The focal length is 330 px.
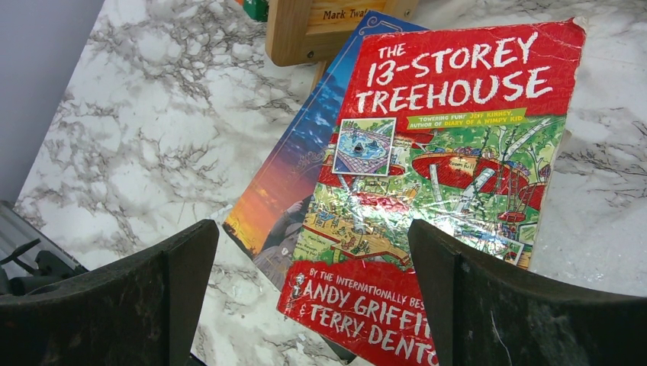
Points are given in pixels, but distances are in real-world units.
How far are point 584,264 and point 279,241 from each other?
0.232 meters

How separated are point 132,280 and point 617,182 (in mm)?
323

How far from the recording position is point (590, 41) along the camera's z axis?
10.97 inches

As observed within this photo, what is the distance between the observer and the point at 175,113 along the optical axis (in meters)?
0.470

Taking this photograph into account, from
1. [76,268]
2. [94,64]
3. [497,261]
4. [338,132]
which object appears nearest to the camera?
[497,261]

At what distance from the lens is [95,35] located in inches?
23.75

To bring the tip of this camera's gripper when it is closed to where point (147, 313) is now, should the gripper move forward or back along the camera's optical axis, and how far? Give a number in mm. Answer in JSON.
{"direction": "back", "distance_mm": 60}

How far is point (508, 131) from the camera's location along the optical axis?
0.169 m

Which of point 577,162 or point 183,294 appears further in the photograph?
point 577,162

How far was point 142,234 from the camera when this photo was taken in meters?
0.447

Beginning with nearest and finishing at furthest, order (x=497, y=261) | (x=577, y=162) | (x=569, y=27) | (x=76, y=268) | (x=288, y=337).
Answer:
(x=497, y=261) → (x=569, y=27) → (x=577, y=162) → (x=288, y=337) → (x=76, y=268)

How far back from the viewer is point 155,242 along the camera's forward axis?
0.435 m

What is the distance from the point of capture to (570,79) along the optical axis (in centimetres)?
15.8

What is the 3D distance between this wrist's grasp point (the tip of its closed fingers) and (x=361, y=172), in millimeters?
69

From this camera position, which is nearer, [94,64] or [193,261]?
[193,261]

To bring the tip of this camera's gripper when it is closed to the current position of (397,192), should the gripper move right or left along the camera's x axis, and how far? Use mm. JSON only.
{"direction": "right", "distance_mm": 48}

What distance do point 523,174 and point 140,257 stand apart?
0.165 metres

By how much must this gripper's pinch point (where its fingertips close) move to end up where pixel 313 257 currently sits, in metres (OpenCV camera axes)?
(-0.001, 0.027, 0.058)

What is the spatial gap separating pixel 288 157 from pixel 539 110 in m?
0.165

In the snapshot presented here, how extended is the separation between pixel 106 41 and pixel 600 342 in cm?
74.3

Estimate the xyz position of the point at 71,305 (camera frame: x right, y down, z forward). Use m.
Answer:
(-0.049, 0.023, 0.063)

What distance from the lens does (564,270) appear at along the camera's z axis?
254 mm

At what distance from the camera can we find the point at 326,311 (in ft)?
0.634

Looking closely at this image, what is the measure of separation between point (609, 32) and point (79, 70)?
0.767 m

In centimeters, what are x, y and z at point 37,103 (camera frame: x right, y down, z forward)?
(-53.6, -15.2, 60.6)

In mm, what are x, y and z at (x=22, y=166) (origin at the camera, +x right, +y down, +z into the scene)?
(-572, -35, 616)

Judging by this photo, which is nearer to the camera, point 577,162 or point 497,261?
point 497,261
